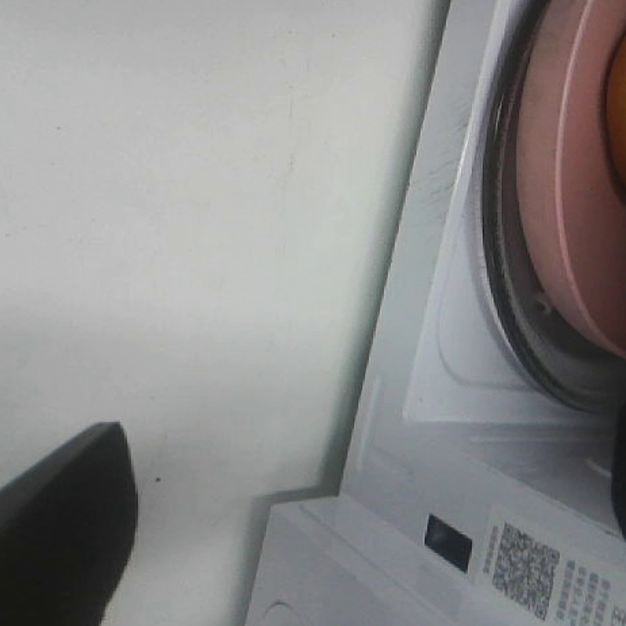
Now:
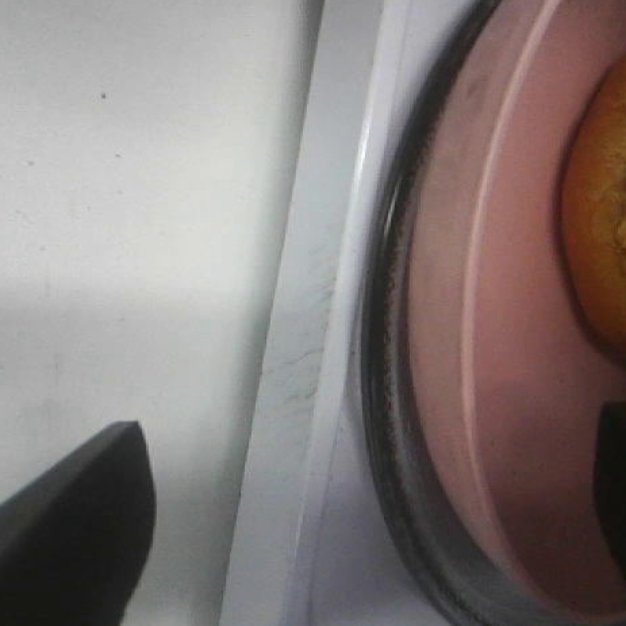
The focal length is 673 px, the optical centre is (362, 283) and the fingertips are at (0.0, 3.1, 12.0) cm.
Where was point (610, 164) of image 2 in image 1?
out of view
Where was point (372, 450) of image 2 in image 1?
[484, 234]
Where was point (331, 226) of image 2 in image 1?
[468, 84]
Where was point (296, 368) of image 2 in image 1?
[438, 174]
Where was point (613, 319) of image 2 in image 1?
out of view
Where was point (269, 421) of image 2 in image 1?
[416, 210]
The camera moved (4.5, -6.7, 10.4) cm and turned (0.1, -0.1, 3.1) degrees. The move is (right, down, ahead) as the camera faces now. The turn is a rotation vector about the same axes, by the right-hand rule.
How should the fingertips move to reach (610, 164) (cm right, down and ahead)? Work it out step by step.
Same point in image 1: out of view, so can't triangulate
Depth by eye ≈ 17.8 cm
Right of the camera = (x − centre x) × depth ÷ focal length = (610 − 362) × 17.8 ÷ 673 = 6.6 cm
Down from the camera = (y − centre y) × depth ÷ focal length = (164 − 283) × 17.8 ÷ 673 = -3.1 cm
Offset = (right, down, depth) − fingertips = (6.6, -3.1, 17.8) − (0.0, 3.1, 12.0) = (6.6, -6.2, 5.8) cm
Would closing now pinch that exact spot? no
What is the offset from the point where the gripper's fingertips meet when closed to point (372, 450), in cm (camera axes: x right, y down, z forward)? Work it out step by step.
Same point in image 1: (484, 234)
Lens distortion: small
Without the rotation = (484, 234) rotated by (-0.1, 0.1, -3.1) degrees = (482, 229)
Shift in y = 229 − 450 = -221 px
Pixels from centre = 229 − 283 = -54 px
Depth = (focal length × move down − pixels from centre × move ahead) ÷ shift = (673 × (-6.7) − (-54) × 10.4) ÷ (-221) = (-4509.1 − (-561.6)) ÷ (-221) = -3947.5 ÷ (-221) = 17.9 cm
Right of the camera = (x − centre x) × depth ÷ focal length = (372 − 362) × 17.9 ÷ 673 = 0.3 cm
Down from the camera = (y − centre y) × depth ÷ focal length = (450 − 283) × 17.9 ÷ 673 = 4.4 cm
Offset = (right, down, depth) − fingertips = (0.3, 4.4, 17.9) − (0.0, 3.1, 12.0) = (0.3, 1.3, 5.9) cm
Would closing now pinch that exact spot? no
